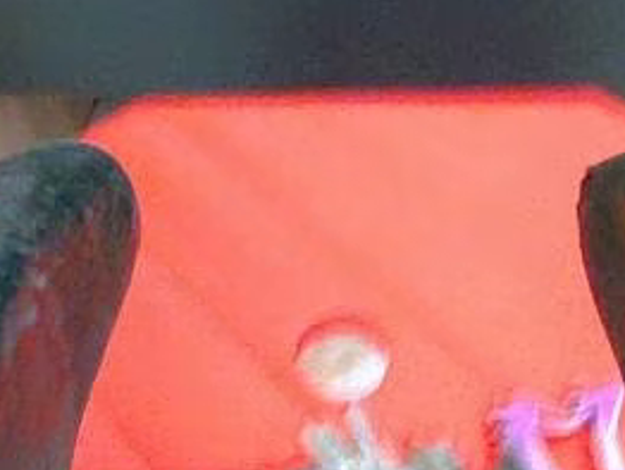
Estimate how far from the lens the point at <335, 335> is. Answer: 0.34 meters
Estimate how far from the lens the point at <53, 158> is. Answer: 0.09 meters
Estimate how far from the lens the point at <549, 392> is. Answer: 0.31 meters
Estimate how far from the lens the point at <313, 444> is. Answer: 0.31 meters
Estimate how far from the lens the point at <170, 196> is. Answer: 0.40 meters
